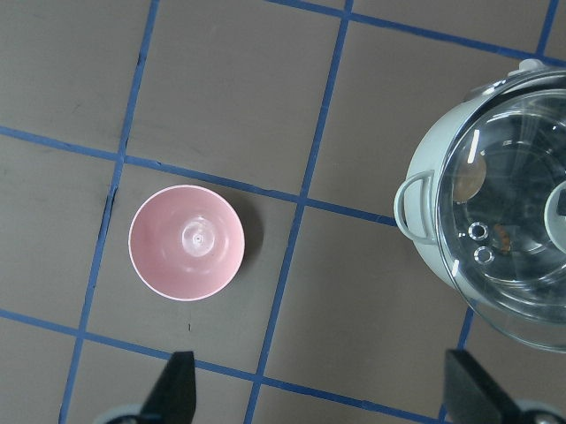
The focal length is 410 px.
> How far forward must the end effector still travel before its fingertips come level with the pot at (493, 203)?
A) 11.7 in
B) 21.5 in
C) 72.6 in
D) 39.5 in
A
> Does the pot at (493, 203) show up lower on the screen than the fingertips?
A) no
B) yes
A
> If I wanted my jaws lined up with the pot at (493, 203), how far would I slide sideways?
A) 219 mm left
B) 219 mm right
B
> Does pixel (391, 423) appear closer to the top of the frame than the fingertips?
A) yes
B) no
B
